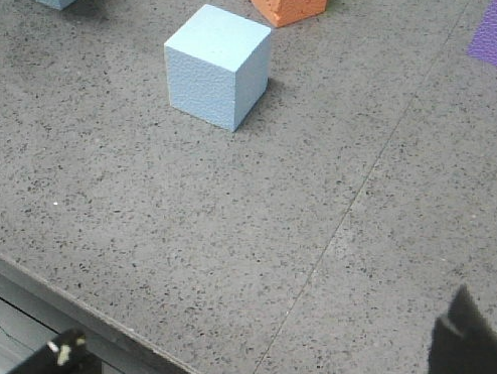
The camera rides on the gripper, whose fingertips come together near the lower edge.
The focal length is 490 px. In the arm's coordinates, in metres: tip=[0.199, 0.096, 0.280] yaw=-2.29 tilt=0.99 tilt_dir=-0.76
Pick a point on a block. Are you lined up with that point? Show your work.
Block: at (217, 55)
Going straight down, the gripper lands: below the picture
Error right in the picture: about -0.021 m
Error up in the picture: about 0.264 m
Picture right, in the arm's axes = (cos(yaw), sin(yaw)) = (cos(-2.29), sin(-2.29)) = (-0.659, -0.752)
Picture up, in the arm's axes = (-sin(yaw), cos(yaw)) = (0.752, -0.659)
Move = error right * picture right + error up * picture up = -0.021 * (-0.659, -0.752) + 0.264 * (0.752, -0.659) = (0.212, -0.158) m
New position = tip + move = (0.199, 0.096) + (0.212, -0.158) = (0.411, -0.062) m
Distance to move = sqrt(0.212^2 + (-0.158)^2) = 0.264 m
Lined up (within 0.02 m)? 0.264 >= 0.02, so no
